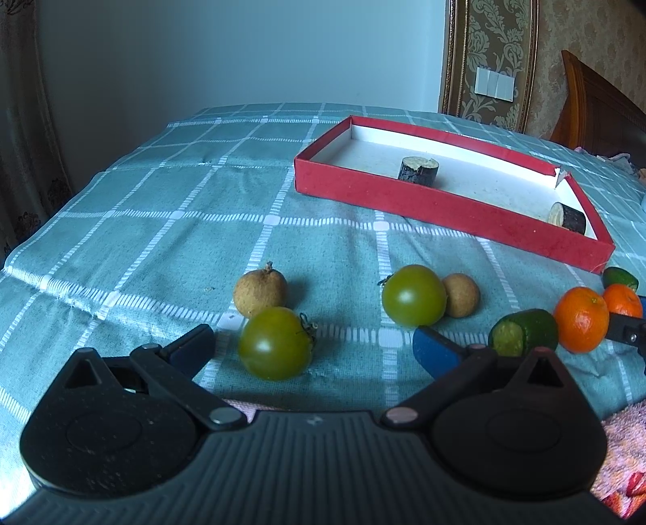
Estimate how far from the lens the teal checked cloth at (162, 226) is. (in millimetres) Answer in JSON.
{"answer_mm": 239}
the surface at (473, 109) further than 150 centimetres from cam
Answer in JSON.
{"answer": false}
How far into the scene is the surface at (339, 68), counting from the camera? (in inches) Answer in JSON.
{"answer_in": 29.0}
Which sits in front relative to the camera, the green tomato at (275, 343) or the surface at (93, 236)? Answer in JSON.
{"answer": "green tomato at (275, 343)"}
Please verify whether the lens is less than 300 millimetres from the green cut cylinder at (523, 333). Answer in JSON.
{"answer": true}
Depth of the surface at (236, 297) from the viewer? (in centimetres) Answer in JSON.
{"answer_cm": 15.6}
